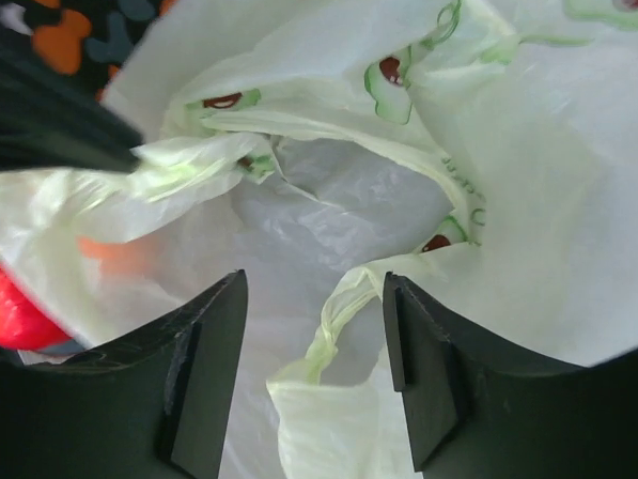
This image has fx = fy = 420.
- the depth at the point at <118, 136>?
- 0.16 meters
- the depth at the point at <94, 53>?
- 0.24 meters
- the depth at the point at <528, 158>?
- 0.28 meters
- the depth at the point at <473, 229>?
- 0.29 meters
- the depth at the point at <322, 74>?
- 0.19 meters
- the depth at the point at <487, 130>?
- 0.28 meters
